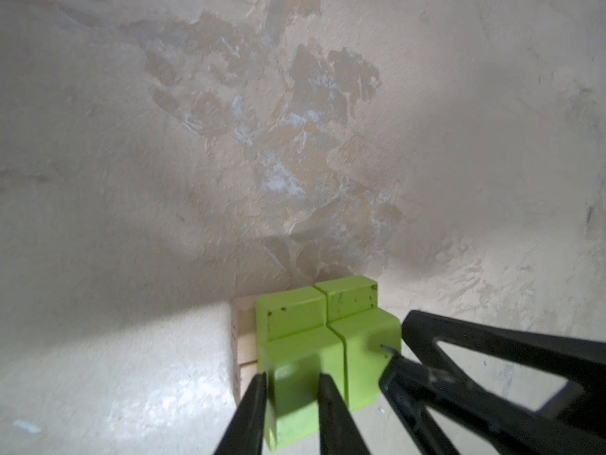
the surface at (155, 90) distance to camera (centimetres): 10.4
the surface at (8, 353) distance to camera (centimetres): 9.1
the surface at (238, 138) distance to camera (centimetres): 12.2
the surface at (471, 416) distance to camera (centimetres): 8.3
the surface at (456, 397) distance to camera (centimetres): 8.3
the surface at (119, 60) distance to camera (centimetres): 9.7
